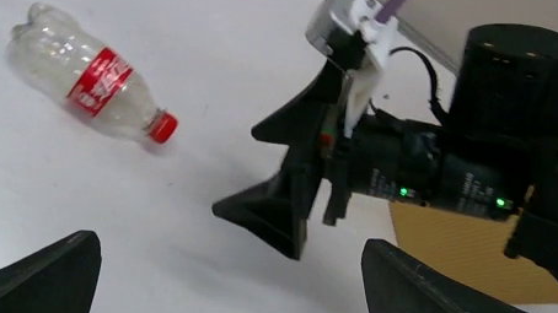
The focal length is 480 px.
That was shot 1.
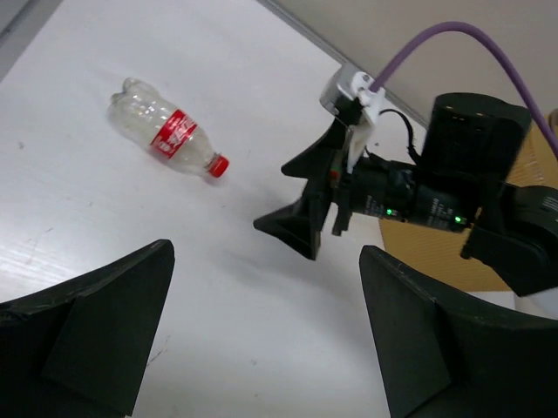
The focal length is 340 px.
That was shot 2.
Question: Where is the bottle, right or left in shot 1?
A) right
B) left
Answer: B

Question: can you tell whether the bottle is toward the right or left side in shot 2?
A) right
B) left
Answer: B

